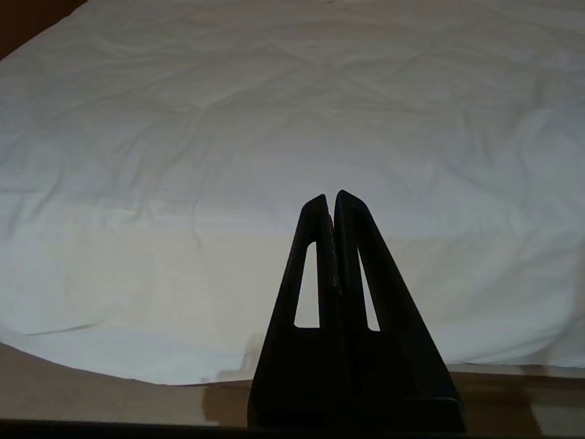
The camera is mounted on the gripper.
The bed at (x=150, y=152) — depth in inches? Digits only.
16.7
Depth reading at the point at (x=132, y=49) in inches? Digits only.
23.8
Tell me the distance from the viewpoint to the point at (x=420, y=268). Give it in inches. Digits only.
15.5
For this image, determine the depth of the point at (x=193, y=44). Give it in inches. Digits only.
24.2
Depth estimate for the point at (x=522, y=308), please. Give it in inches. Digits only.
16.1
